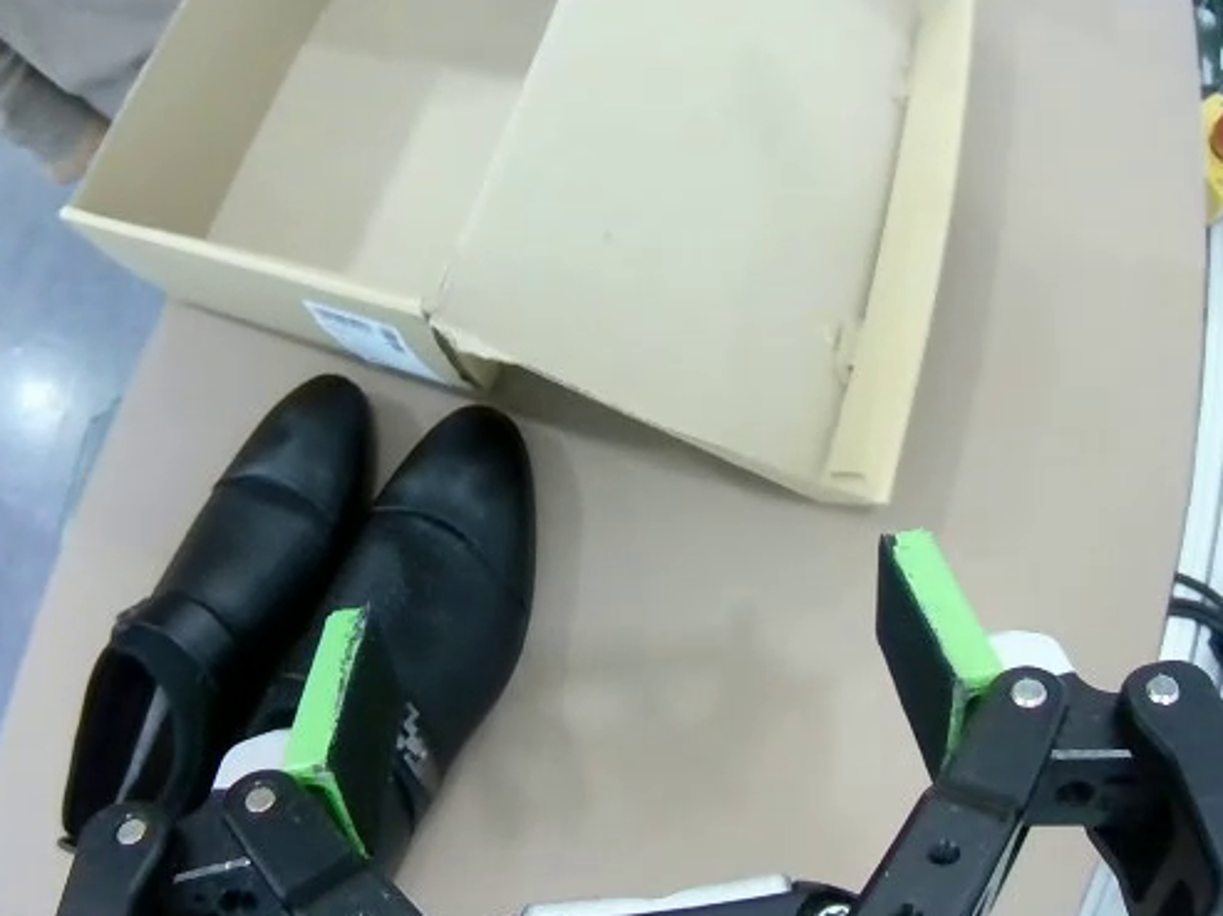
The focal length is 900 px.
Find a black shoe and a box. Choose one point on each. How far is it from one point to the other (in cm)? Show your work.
Black shoe: at (442, 552), depth: about 40.6 cm
Box: at (559, 85), depth: about 38.6 cm
Offset across the image: about 21.6 cm
Depth offset = 40.6 - 38.6 = 2.0 cm
Straight-line distance = sqrt(offset across the image^2 + depth offset^2) = sqrt(21.6^2 + 2.0^2) = 21.7 cm
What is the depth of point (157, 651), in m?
0.360
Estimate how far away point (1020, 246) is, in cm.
43.7
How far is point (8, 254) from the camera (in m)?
1.768
